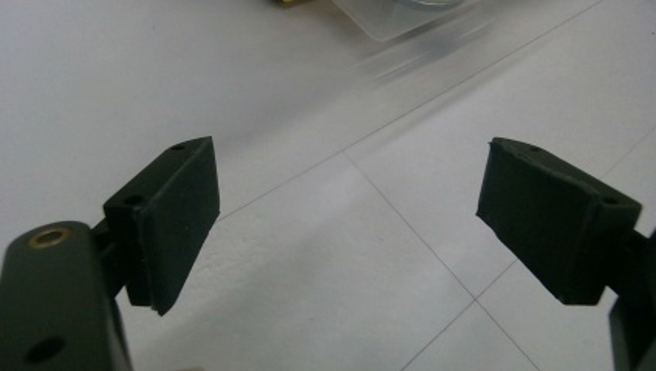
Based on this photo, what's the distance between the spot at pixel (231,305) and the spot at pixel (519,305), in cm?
12.1 cm
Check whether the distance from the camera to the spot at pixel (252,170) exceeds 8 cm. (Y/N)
Y
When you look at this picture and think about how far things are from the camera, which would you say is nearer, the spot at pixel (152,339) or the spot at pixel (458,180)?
the spot at pixel (152,339)
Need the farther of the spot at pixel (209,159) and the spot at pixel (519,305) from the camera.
the spot at pixel (519,305)
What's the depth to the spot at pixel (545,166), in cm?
8.0 cm
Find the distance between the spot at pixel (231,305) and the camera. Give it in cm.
13.2 cm
